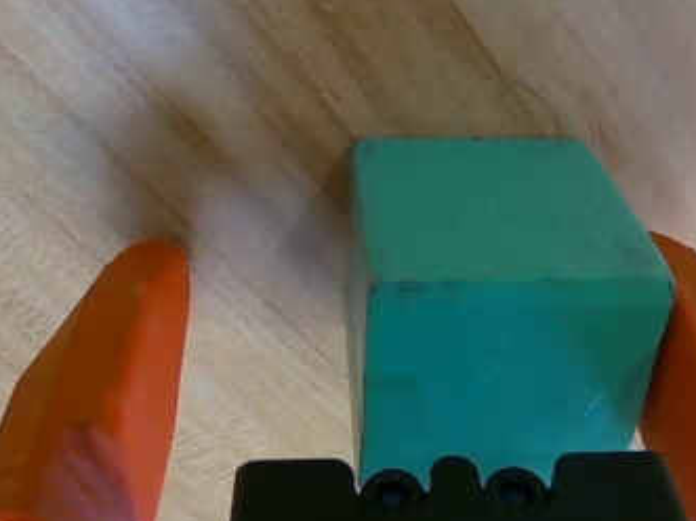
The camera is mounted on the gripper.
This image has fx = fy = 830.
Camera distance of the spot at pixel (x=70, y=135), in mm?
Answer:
Somewhere near 134mm.
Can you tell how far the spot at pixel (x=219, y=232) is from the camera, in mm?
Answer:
About 146mm.
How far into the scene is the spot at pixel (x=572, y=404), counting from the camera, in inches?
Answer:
The camera is 4.4in from the spot at pixel (x=572, y=404).
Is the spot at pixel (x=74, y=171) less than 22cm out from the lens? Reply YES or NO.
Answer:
YES
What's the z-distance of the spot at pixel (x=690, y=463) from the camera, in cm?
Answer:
Around 10.6cm.
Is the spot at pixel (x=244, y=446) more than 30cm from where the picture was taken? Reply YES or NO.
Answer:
NO
